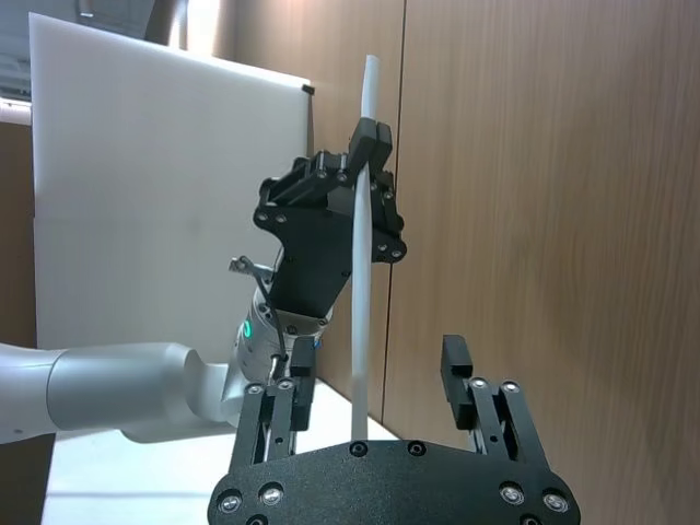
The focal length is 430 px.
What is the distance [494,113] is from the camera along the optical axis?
55.4cm

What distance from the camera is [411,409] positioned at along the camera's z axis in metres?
0.713

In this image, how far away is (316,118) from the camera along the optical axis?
0.985 meters

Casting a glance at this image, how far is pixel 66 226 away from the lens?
0.816 m

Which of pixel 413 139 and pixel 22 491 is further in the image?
pixel 22 491

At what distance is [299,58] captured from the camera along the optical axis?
1052 mm

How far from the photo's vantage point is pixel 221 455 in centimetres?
66.9

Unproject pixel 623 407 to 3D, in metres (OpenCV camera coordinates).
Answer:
(0.271, 0.144, 0.424)

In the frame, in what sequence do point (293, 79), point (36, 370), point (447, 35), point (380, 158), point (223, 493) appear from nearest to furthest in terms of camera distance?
point (223, 493), point (380, 158), point (36, 370), point (447, 35), point (293, 79)

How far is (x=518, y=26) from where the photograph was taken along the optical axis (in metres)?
0.521

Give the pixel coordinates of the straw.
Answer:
[360, 273]

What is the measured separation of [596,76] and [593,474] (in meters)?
0.419

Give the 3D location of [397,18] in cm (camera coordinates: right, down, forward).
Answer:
(7.6, -41.2, 71.8)

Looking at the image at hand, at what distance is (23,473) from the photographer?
89.3 cm

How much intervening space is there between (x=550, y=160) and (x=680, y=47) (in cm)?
14.8

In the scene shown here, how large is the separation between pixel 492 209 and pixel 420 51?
0.295 meters

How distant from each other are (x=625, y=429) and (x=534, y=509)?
0.407 m

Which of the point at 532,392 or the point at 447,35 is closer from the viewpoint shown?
the point at 532,392
